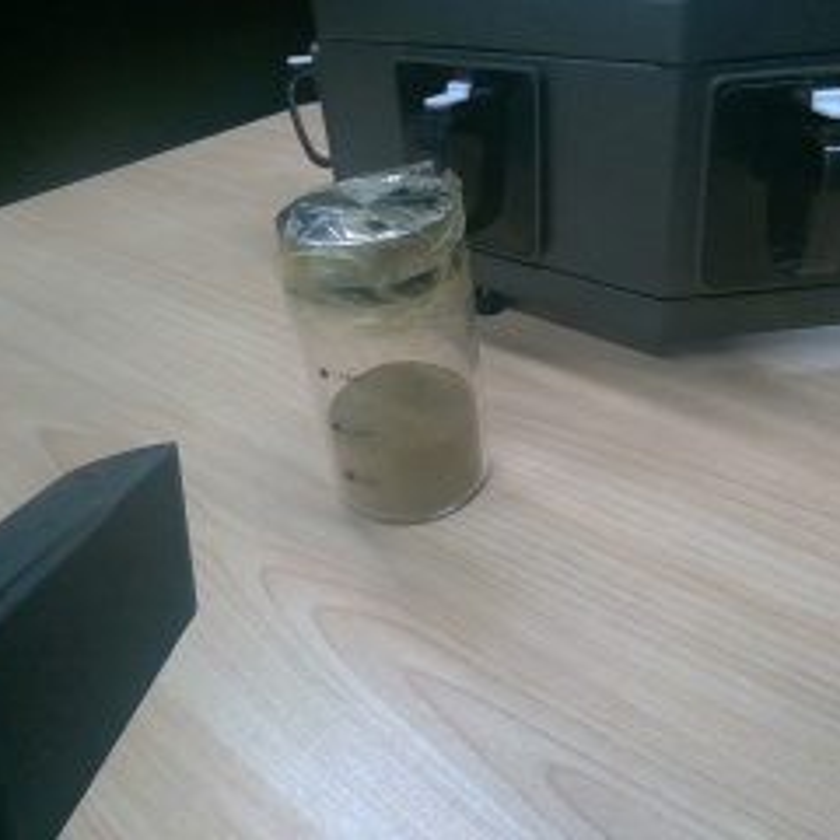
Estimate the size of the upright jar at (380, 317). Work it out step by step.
Actual span ≈ 11.3 cm
Edge pixels: (363, 177), (405, 524)
Span in pixels = √((405 - 363)² + (524 - 177)²) = 350 px
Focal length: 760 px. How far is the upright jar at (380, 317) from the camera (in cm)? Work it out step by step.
Distance from the camera = focal length × actual span / span in pixels = 760 × 11.3 / 350 = 24.5 cm
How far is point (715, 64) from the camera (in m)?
0.26
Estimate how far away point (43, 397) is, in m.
0.35
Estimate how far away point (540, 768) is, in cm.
18.5
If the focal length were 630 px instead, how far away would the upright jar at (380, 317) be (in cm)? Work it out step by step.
Distance from the camera = focal length × actual span / span in pixels = 630 × 11.3 / 350 = 20.3 cm
